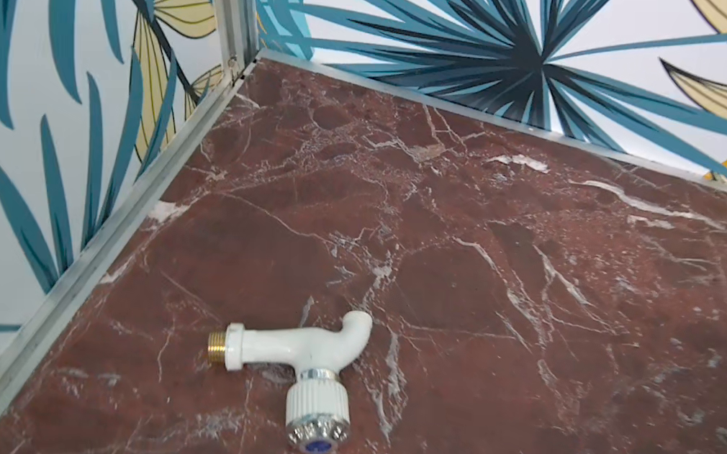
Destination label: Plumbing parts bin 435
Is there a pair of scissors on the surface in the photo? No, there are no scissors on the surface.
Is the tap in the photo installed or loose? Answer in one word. Loose
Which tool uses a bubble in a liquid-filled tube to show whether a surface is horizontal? A spirit level uses a bubble in a liquid-filled tube to show this.
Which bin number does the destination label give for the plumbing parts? The label gives bin number 435.
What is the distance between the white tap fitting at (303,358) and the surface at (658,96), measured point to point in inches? Close to 15.4 in.
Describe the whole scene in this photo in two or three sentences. A white tap with a brass-coloured threaded end is on a reddish-brown, marble-patterned surface with pale veins. Behind it, two white panels printed with teal and yellow plant designs meet at a corner, with metallic-looking trim along the edges.
